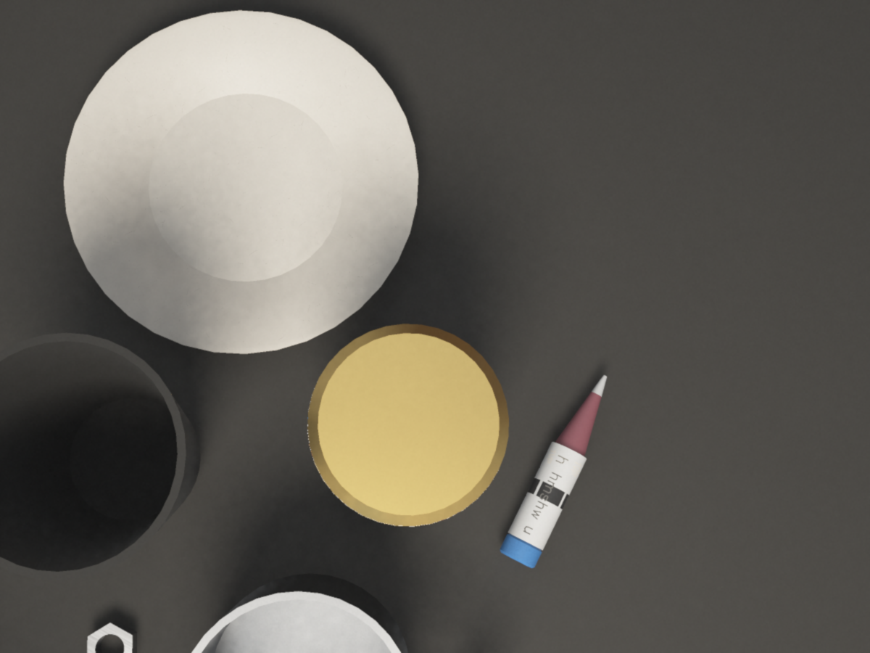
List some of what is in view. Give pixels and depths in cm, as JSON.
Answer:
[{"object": "can", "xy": [408, 424], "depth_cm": 40.4}]

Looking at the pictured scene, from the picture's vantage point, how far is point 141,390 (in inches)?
18.96

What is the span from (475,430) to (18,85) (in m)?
0.29

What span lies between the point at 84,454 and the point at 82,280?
0.08m

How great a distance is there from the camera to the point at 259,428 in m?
0.51

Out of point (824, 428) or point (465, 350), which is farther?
point (824, 428)

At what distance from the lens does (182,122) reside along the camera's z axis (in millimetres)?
523

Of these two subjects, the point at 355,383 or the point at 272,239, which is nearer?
the point at 355,383

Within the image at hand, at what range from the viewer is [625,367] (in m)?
0.52

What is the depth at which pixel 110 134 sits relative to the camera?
51.1cm

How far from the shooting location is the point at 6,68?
52.7 centimetres

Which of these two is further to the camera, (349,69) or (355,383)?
(349,69)

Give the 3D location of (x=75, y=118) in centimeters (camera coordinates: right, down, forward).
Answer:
(-17.0, -9.8, 52.5)

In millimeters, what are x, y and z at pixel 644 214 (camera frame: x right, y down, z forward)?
(100, -54, 533)

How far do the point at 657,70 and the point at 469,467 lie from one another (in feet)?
0.80

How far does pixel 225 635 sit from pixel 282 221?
189mm

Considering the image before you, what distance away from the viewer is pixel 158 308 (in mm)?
500

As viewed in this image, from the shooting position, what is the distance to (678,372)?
52.3 cm
